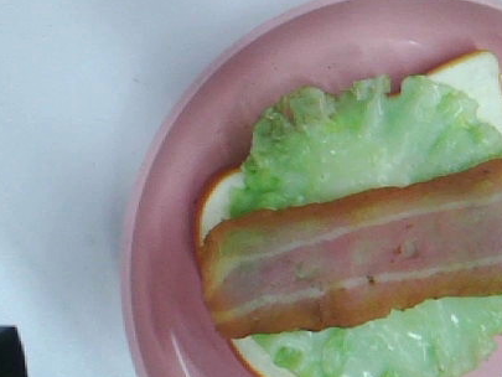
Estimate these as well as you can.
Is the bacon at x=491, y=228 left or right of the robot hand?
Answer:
In this image, the bacon at x=491, y=228 sits on the gripper's right.
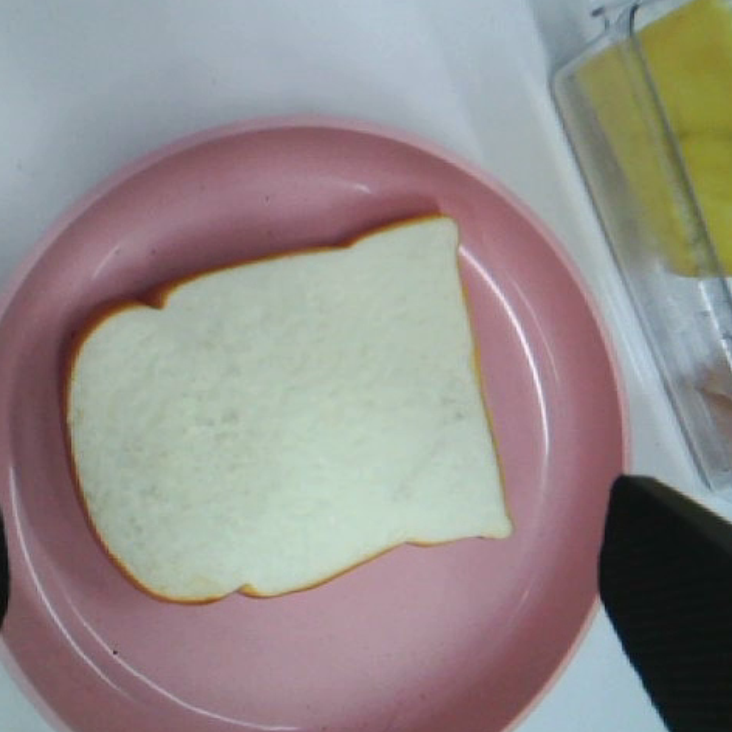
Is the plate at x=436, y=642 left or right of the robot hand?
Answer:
In this image, the plate at x=436, y=642 sits on the gripper's right.
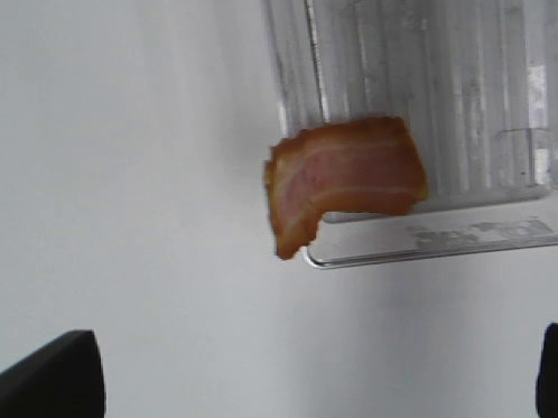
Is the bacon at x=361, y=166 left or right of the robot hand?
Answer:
In this image, the bacon at x=361, y=166 sits on the gripper's right.
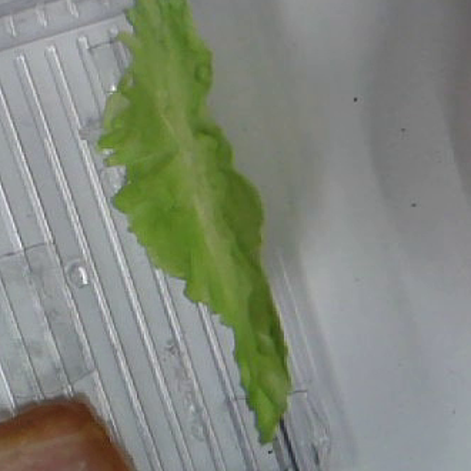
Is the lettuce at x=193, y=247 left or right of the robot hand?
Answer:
In this image, the lettuce at x=193, y=247 sits on the gripper's left.
